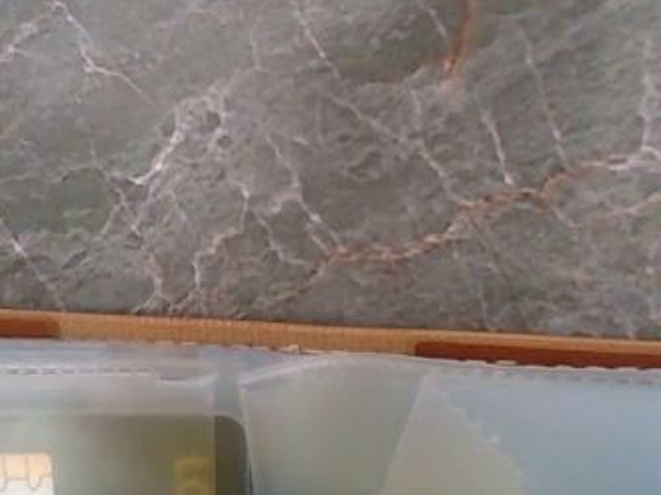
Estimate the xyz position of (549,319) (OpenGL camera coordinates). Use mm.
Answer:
(24, -8, -87)

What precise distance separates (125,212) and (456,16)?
4.3 centimetres

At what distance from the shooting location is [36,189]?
3.63 inches

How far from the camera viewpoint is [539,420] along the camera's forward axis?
8.7 cm

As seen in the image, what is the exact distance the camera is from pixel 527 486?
0.088 metres

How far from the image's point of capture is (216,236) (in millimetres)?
90

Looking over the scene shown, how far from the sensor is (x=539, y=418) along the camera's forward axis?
8.7 centimetres

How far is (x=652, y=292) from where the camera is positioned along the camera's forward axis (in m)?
0.085

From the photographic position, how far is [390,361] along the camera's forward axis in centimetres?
8.8

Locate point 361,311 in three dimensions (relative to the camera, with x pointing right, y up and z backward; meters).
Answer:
(0.003, -0.007, -0.090)

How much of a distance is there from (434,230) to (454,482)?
2.8cm

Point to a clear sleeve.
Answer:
(246, 444)

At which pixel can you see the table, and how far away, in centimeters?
[210,28], 8.6 centimeters

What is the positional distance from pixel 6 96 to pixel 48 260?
0.068 feet

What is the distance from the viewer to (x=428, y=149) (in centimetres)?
8.5

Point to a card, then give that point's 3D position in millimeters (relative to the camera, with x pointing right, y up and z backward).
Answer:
[12, 494], at (-38, -30, -90)
